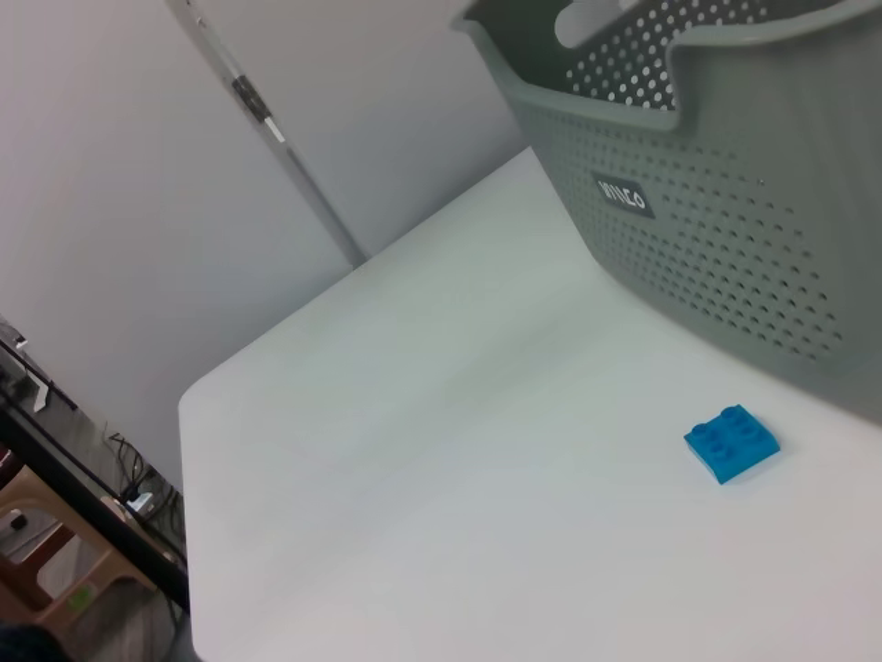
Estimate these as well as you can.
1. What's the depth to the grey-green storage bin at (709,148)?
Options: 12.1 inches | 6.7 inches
12.1 inches
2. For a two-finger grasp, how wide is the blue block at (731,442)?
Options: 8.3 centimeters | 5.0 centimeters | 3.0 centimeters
3.0 centimeters
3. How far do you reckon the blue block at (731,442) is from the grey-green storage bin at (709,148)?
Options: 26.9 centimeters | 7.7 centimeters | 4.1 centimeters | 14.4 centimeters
14.4 centimeters
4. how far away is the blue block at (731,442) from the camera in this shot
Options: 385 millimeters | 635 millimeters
385 millimeters
